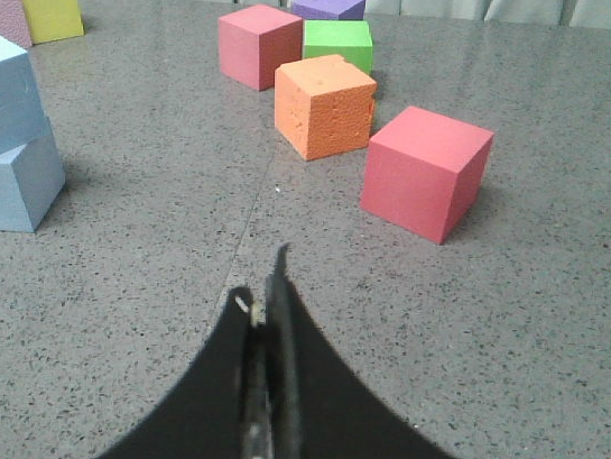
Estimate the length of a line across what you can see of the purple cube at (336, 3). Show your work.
Real size ≈ 7.7 cm
Opposite edges: (293, 3), (364, 3)
Size in the image = 364 - 293 = 71 px
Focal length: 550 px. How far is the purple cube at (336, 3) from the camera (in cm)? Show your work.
Distance from the camera = focal length · real size / size in the image = 550 · 7.7 / 71 = 59.6 cm
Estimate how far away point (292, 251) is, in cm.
36.8
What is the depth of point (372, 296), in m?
0.34
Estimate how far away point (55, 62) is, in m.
0.61
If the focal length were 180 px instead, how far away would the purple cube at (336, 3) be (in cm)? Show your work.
Distance from the camera = focal length · real size / size in the image = 180 · 7.7 / 71 = 19.5 cm
